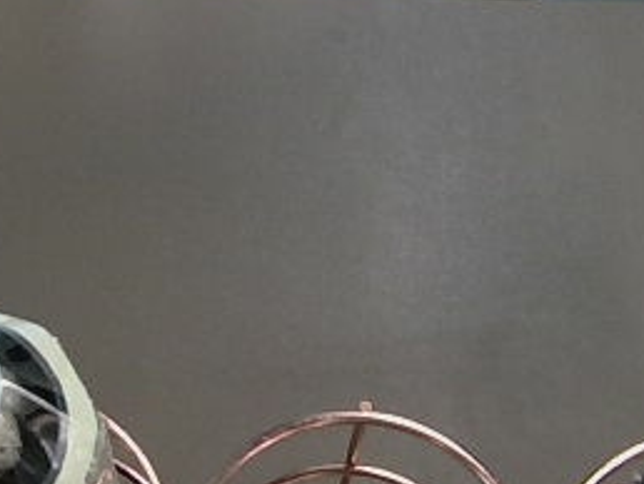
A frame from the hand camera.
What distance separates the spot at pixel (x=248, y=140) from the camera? Approximately 17.5 in.
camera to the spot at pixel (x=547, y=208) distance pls Approximately 17.2 in.
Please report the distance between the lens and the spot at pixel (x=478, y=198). Approximately 17.2 in.
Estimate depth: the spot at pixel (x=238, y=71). Approximately 17.9 in.
